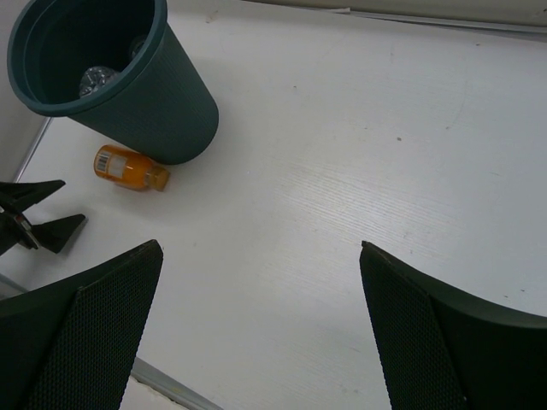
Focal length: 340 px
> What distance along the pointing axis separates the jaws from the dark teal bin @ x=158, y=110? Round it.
Approx. 31 cm
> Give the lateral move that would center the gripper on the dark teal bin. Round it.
Left: 15 cm
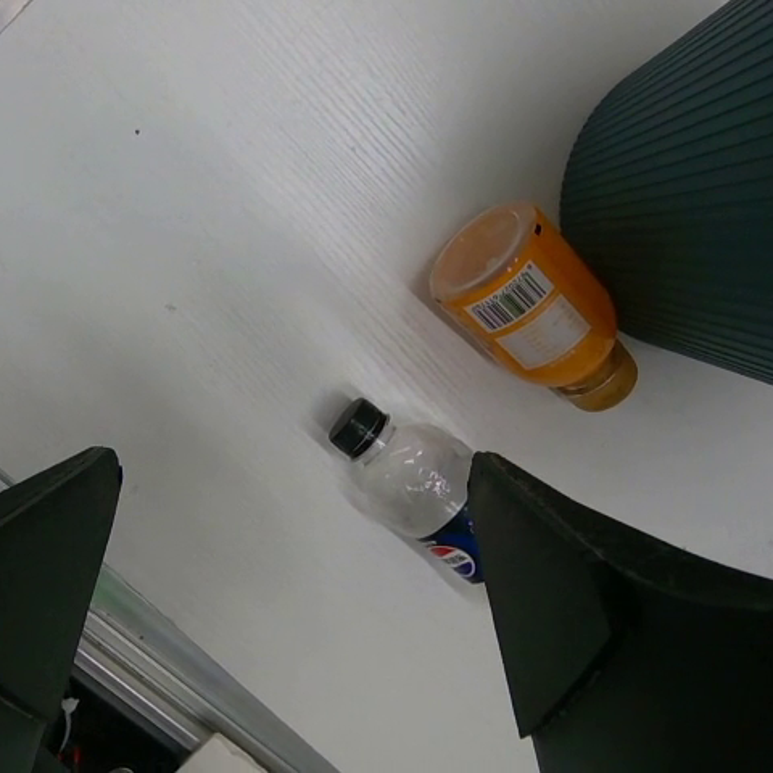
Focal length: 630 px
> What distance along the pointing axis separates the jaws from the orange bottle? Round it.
Approx. 14 cm
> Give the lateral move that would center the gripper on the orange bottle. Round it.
Right: 9 cm
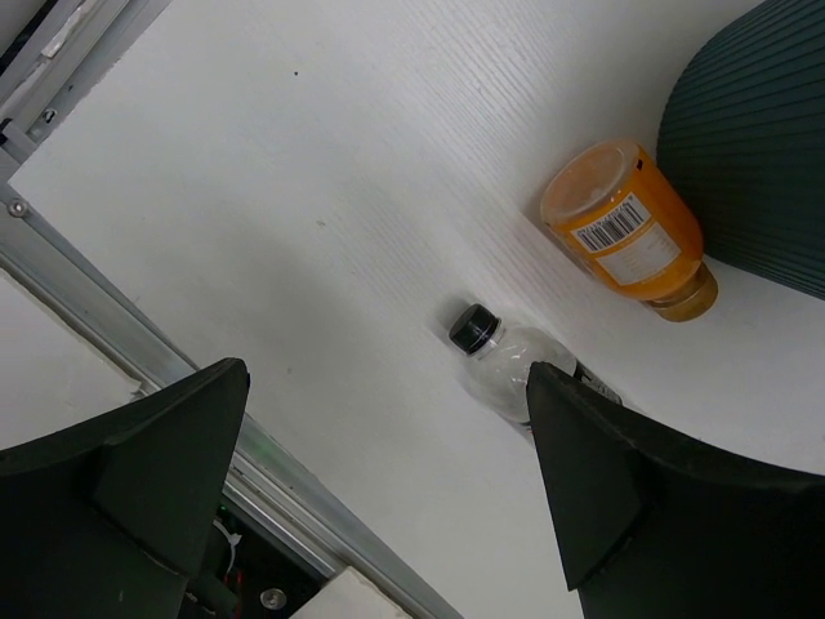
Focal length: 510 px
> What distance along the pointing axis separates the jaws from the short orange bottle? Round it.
Approx. 13 cm
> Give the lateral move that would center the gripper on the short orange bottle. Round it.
Right: 11 cm
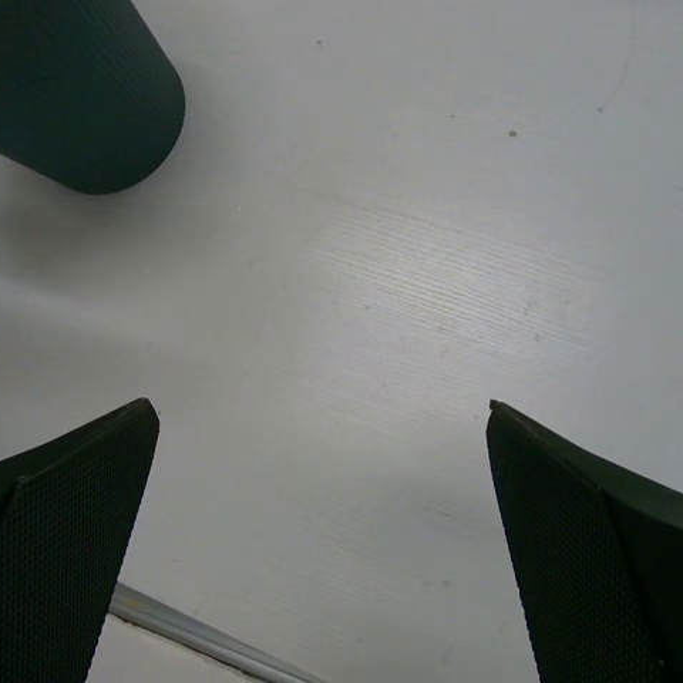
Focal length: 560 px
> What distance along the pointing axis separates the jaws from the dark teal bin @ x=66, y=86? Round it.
Approx. 32 cm
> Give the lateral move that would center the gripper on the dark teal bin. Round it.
Left: 20 cm
